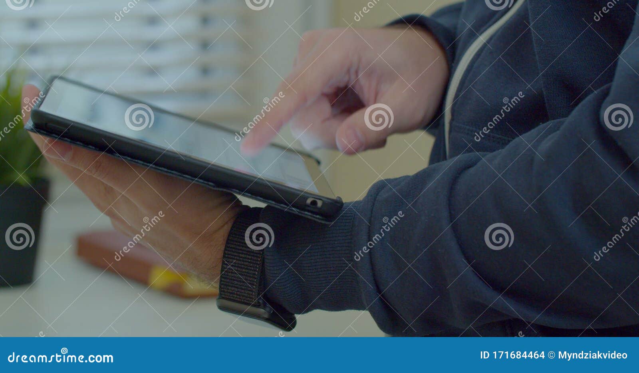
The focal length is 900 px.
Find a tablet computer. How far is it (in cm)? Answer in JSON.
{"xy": [181, 148], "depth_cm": 58.9}
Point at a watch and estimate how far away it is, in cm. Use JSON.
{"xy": [249, 273], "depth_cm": 61.7}
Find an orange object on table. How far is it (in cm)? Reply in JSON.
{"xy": [139, 264], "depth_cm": 96.4}
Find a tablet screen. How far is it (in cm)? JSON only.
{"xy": [174, 133], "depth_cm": 65.0}
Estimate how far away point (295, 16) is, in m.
1.330
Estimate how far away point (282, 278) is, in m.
0.608
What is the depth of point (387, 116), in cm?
72.4
